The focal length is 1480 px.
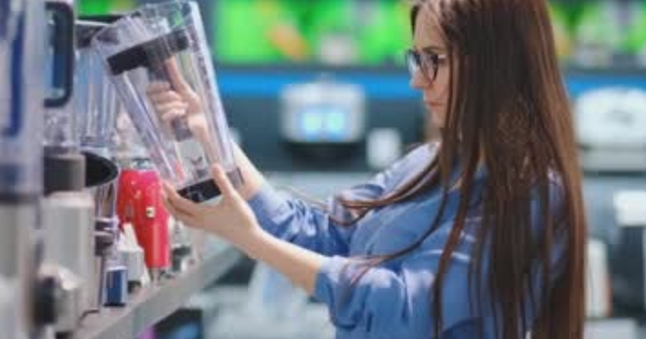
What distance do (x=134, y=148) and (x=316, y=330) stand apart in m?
3.72

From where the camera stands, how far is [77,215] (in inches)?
63.6

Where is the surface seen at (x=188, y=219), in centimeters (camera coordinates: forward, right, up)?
(224, -20, -8)

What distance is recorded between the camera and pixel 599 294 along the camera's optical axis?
6387 millimetres

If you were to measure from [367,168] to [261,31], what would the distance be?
20.6 feet

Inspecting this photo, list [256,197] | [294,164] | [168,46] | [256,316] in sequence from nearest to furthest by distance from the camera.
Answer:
[168,46]
[256,197]
[256,316]
[294,164]

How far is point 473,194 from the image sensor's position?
2.42 m

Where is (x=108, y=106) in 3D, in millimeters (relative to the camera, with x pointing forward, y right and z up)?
(2279, -333, 98)

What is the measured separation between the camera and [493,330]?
2427mm

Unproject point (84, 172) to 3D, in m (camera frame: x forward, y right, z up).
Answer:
(1.78, -0.29, 0.00)

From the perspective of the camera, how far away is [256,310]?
5995 millimetres

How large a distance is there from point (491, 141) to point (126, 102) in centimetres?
61

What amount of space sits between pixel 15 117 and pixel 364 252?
1387 mm

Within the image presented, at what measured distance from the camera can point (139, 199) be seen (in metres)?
2.24

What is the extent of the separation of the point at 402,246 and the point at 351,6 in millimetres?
10886

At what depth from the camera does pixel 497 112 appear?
2.39 metres

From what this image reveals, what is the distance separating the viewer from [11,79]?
4.25 ft

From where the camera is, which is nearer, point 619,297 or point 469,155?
point 469,155

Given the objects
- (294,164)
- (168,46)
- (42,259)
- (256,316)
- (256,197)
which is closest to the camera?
(42,259)

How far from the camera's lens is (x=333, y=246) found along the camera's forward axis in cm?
288

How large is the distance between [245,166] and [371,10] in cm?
1062

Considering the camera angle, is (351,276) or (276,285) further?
(276,285)

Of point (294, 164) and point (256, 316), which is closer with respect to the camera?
point (256, 316)
